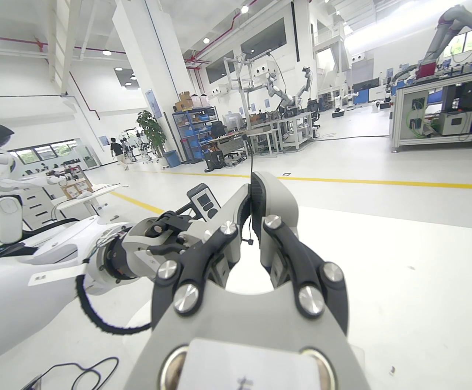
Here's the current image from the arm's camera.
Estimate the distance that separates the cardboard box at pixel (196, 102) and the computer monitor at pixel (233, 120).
1494 mm or so.
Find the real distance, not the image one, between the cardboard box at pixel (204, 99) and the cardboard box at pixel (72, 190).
Straight line: 4168 mm.
